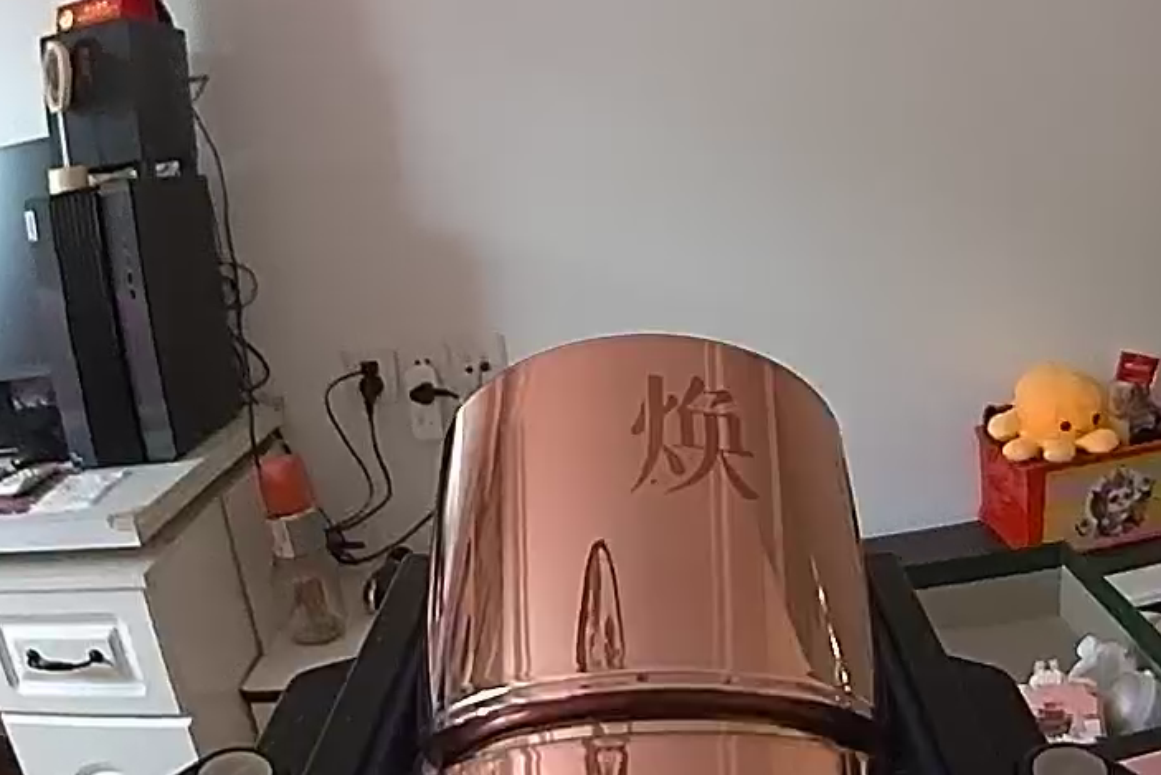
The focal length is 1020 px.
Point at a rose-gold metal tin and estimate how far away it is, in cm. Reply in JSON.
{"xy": [649, 648], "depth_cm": 7.9}
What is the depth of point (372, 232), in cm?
149.9
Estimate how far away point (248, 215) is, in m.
1.490
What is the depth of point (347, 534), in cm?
153.4
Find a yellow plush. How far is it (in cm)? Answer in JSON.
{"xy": [1054, 417], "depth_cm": 137.5}
